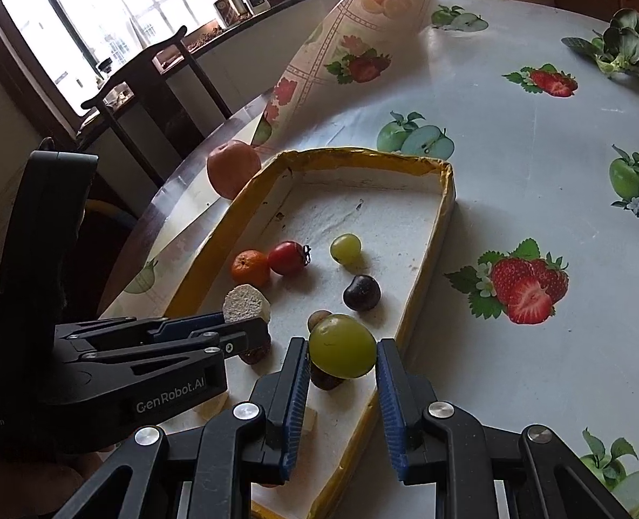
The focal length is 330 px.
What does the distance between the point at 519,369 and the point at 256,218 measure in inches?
10.66

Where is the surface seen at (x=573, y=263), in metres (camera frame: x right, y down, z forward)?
(0.191, 0.003, 0.198)

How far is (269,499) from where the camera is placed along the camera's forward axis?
179 millimetres

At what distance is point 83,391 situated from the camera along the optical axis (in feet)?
0.256

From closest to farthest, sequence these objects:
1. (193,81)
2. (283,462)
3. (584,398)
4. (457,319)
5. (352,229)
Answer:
(283,462)
(584,398)
(457,319)
(352,229)
(193,81)

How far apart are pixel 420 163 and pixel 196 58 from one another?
3.742 ft

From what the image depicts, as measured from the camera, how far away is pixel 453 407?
77mm

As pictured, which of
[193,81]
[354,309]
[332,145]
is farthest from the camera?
[193,81]

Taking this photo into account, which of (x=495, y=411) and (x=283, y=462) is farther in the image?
(x=495, y=411)

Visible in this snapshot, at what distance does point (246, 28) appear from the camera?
1057 millimetres

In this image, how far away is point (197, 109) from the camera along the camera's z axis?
1112 mm

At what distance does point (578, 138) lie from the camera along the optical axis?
0.239 meters

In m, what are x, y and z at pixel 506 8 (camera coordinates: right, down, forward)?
(0.281, -0.393, 0.342)

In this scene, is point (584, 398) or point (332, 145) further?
point (332, 145)

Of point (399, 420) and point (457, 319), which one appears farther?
point (457, 319)

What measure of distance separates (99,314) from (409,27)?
67.2cm

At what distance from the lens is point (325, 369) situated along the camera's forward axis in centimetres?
12.3

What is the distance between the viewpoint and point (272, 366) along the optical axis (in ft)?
0.806

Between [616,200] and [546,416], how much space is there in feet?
0.653

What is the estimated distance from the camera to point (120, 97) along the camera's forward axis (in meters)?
0.966

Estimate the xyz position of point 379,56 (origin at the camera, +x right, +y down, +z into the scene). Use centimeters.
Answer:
(8.3, -29.5, 41.2)

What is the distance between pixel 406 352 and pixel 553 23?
50.8 centimetres

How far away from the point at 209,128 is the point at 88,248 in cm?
68.4
